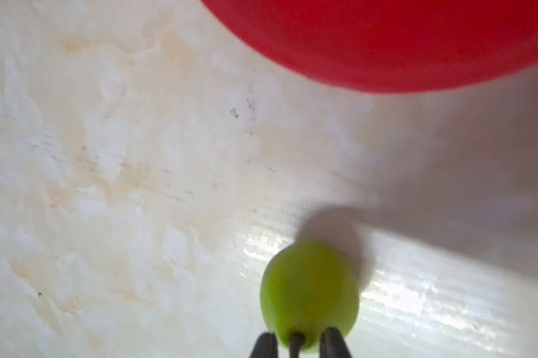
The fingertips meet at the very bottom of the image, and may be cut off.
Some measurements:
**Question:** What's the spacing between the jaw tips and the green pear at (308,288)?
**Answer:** 17 mm.

